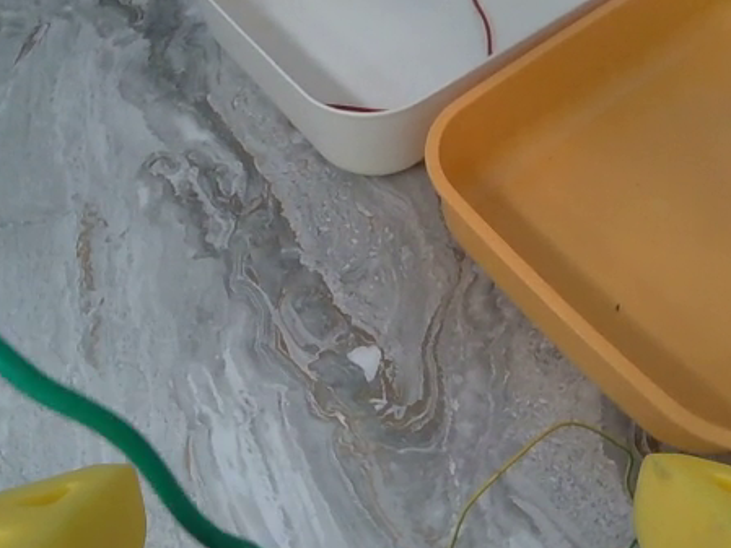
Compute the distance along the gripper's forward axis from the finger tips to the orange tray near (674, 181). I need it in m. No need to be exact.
0.33 metres along the approach axis.
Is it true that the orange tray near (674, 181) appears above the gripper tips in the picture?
Yes.
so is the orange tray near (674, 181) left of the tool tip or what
no
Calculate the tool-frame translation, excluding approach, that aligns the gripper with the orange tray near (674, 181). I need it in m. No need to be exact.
The gripper should go 0.19 metres to the right and 0.07 metres down.
